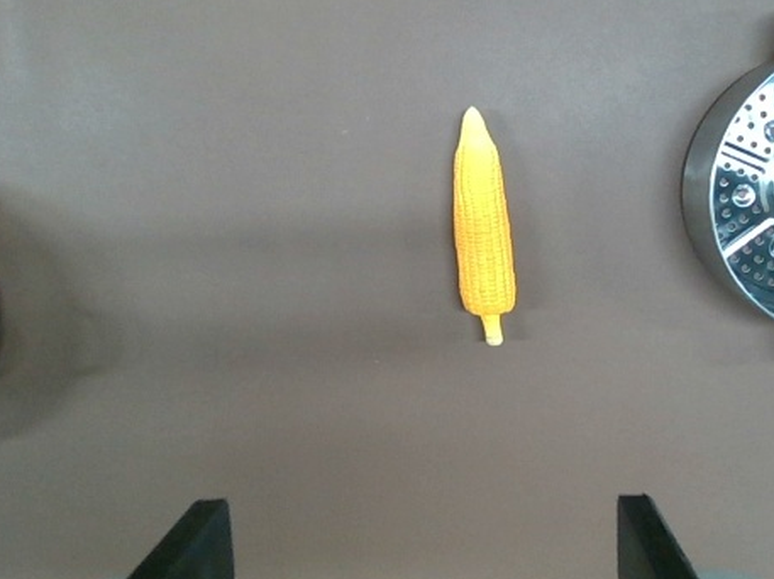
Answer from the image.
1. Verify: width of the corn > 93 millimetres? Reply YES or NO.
NO
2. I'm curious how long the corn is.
210 millimetres
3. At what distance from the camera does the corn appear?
555 millimetres
